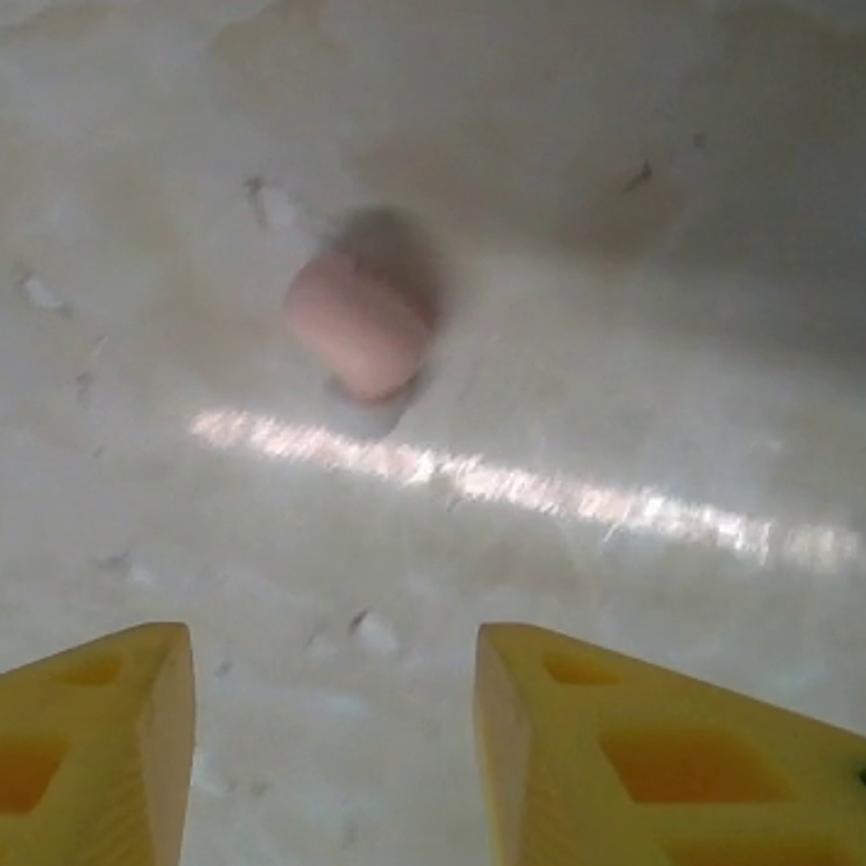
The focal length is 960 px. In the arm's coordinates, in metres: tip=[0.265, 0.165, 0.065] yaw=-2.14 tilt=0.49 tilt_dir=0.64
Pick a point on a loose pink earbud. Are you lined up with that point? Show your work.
Loose pink earbud: pixel (359, 325)
Going straight down, the gripper lands at: (500, 456)
Gap right in the picture ≈ -0.017 m
Gap up in the picture ≈ 0.020 m
Picture right, in the arm's axes = (cos(yaw), sin(yaw)) = (cos(-2.14), sin(-2.14)) = (-0.539, -0.842)
Picture up, in the arm's axes = (-sin(yaw), cos(yaw)) = (0.842, -0.539)
Move = gap right * picture right + gap up * picture up = -0.017 * (-0.539, -0.842) + 0.020 * (0.842, -0.539) = (0.026, 0.004) m
Target = tip + move = (0.265, 0.165) + (0.026, 0.004) = (0.291, 0.169) m
Distance to move = sqrt(0.026^2 + 0.004^2) = 0.026 m
Lined up (within 0.02 m)? 0.026 >= 0.02, so no
